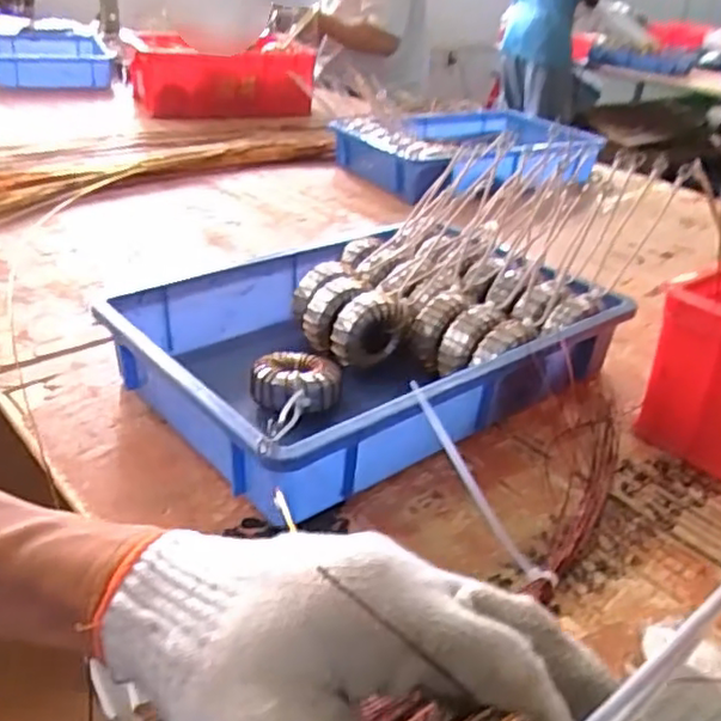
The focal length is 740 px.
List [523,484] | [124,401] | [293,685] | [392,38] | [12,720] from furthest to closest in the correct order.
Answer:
[392,38]
[12,720]
[124,401]
[523,484]
[293,685]

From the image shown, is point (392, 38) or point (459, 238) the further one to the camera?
point (392, 38)

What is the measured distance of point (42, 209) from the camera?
3.549ft

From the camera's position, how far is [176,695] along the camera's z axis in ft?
0.772

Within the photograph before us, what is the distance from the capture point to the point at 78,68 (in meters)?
1.784

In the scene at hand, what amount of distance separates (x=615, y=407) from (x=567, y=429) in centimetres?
6.9

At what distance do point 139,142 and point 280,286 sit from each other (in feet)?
2.682

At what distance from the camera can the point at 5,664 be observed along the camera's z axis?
2.838 ft

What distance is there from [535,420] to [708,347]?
160mm

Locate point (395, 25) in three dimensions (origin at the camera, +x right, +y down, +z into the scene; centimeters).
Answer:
(9.5, -91.0, 200.4)

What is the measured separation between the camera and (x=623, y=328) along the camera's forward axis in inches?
32.74

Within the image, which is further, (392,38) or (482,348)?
(392,38)

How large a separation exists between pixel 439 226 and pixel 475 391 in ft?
0.808

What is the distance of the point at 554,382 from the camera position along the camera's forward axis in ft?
2.221

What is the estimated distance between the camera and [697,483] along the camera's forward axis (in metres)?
0.604

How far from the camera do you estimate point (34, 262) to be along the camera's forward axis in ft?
3.038

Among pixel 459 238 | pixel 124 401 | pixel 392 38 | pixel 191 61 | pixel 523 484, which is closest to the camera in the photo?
pixel 523 484

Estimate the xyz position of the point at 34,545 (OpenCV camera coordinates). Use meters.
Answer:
(-0.117, 0.066, 0.266)

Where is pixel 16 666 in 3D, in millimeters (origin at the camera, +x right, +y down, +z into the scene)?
(-402, 357, 870)

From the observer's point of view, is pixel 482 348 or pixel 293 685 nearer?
pixel 293 685

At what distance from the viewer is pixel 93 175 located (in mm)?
1226

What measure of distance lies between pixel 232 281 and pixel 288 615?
539 millimetres

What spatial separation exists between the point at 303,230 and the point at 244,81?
726 millimetres
